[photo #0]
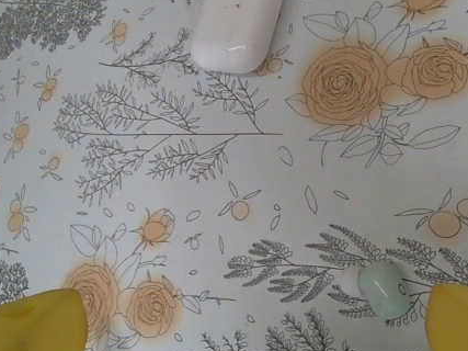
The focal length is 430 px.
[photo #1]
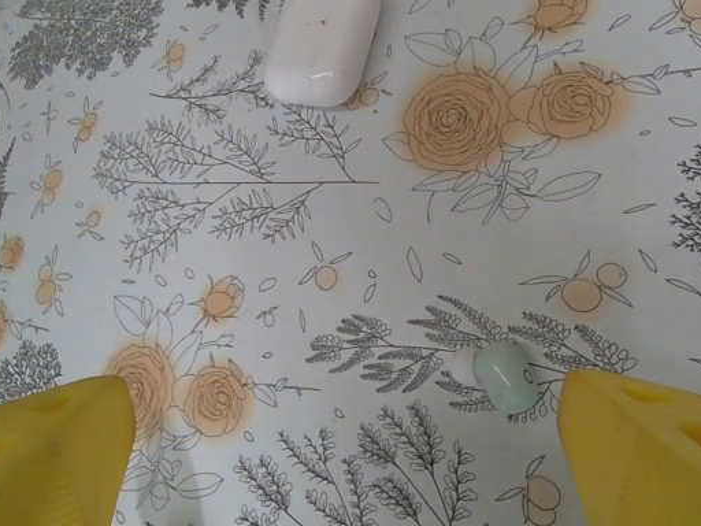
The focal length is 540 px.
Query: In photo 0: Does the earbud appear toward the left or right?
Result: right
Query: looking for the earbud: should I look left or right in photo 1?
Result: right
